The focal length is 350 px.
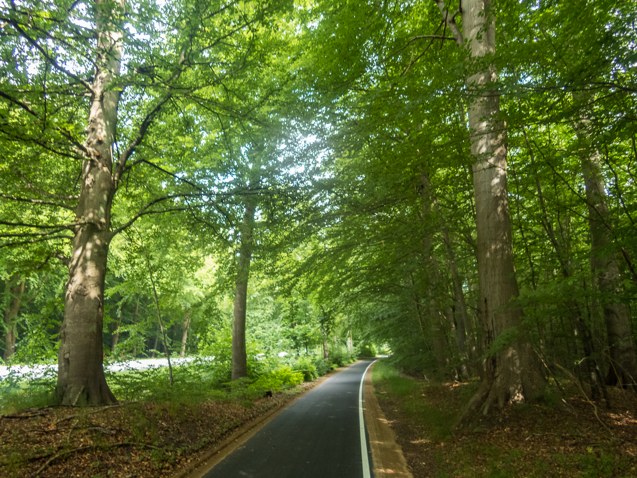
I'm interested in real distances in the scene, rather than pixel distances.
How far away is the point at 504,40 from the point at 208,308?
1120cm

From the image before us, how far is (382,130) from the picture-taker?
33.6ft

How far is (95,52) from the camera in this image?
6516 millimetres

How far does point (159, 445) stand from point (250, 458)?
163 centimetres

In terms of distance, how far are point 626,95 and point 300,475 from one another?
24.1 feet

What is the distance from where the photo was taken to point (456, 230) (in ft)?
33.1

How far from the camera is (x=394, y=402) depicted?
13453 mm

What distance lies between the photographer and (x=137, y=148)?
898 centimetres

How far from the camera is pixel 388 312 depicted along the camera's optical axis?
18641 mm

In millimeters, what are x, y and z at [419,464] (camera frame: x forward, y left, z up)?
(6352, -1807, -4047)

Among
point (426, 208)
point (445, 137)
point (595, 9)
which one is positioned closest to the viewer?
point (595, 9)

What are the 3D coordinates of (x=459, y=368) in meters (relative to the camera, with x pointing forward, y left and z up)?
(14.98, -5.99, -5.50)

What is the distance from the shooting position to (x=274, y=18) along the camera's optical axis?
7.46m

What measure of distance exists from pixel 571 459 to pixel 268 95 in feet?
28.4

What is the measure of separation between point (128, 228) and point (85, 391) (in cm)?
521

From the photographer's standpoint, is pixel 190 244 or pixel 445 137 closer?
pixel 445 137

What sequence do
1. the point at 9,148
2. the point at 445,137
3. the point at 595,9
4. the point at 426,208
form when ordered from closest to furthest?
the point at 595,9 → the point at 9,148 → the point at 445,137 → the point at 426,208

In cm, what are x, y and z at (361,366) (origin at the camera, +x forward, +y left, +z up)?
(3694, -452, -1334)

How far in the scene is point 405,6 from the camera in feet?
31.8

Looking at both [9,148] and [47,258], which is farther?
[47,258]

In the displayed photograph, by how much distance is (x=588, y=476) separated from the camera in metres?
4.43

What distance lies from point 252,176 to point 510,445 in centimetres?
747

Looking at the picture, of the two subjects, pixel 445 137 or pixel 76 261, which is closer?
pixel 76 261
